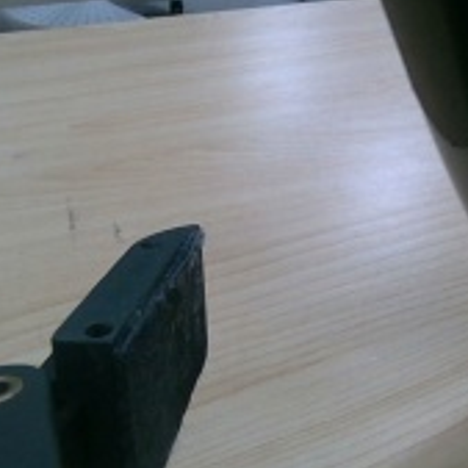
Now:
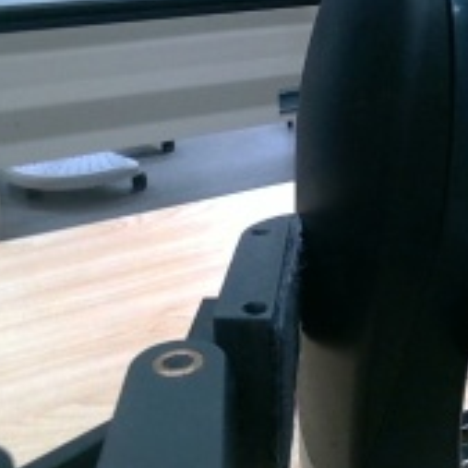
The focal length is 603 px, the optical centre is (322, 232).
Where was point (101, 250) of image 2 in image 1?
[186, 37]
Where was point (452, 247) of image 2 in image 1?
moved
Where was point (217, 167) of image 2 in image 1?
hidden
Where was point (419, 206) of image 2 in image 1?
moved
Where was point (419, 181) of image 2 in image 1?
moved
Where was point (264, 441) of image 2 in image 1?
on the gripper
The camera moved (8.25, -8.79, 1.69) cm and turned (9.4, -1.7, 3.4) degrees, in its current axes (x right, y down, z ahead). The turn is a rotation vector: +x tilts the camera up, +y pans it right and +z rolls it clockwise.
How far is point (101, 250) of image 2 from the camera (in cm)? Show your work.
Same point in image 1: (186, 37)
Lens distortion: small
With the camera's turn undone = (186, 37) rotated by (-9.4, 1.7, -3.4) degrees = (201, 150)
Parallax in x = 201 − 101 = 100 px
Pixels from centre = 201 − 322 = -121 px
Depth = (focal length × move right − pixels from centre × move ahead) ÷ parallax = (603 × 8.25 − (-121) × 1.69) ÷ 100 = (4974.75 − (-204.49)) ÷ 100 = 5179.24 ÷ 100 = 51.8 cm
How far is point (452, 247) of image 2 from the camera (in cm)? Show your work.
Same point in image 1: it moved, so can't triangulate
Depth by eye ≈ 8.4 cm
